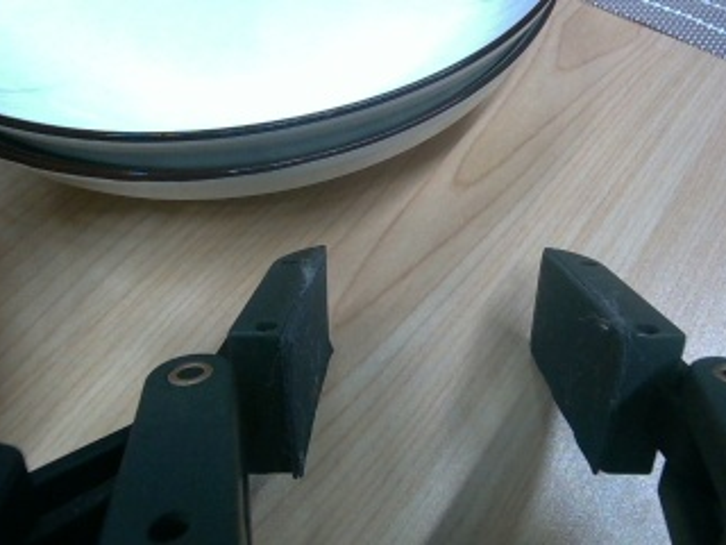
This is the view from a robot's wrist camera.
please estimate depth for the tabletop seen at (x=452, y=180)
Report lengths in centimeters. 13.0 centimeters
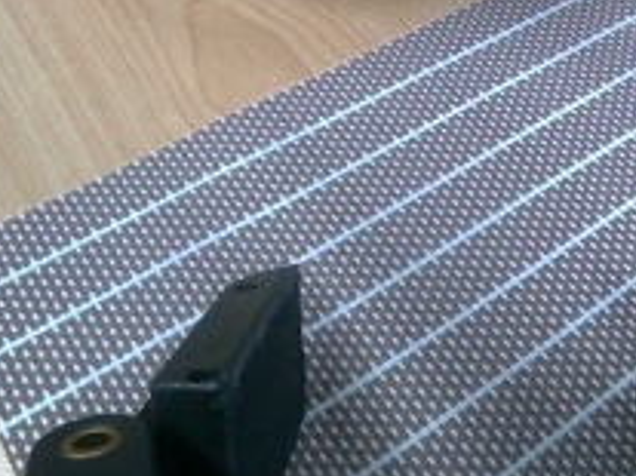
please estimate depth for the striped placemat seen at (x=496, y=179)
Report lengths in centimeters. 13.0 centimeters
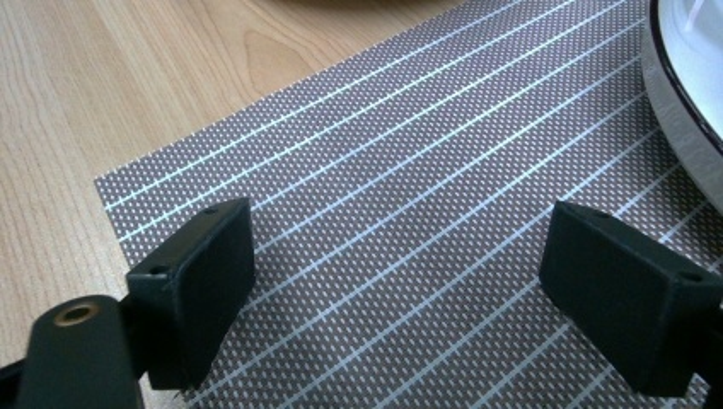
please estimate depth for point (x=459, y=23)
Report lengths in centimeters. 15.2 centimeters
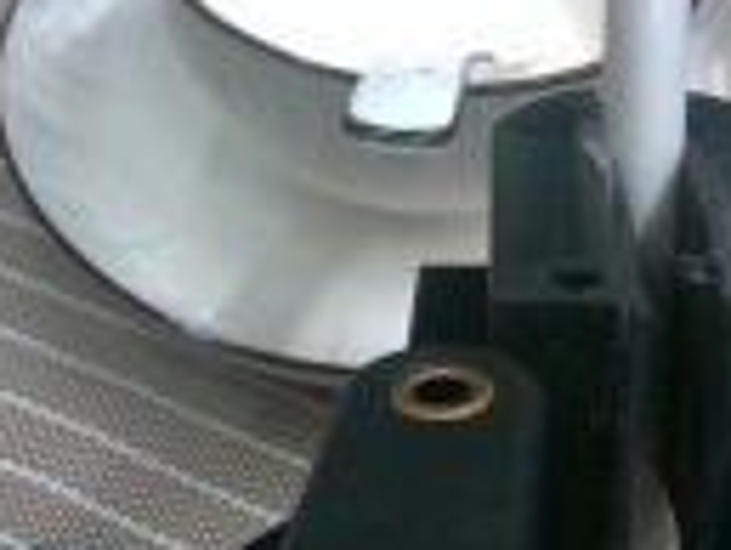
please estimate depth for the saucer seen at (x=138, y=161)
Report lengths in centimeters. 28.3 centimeters
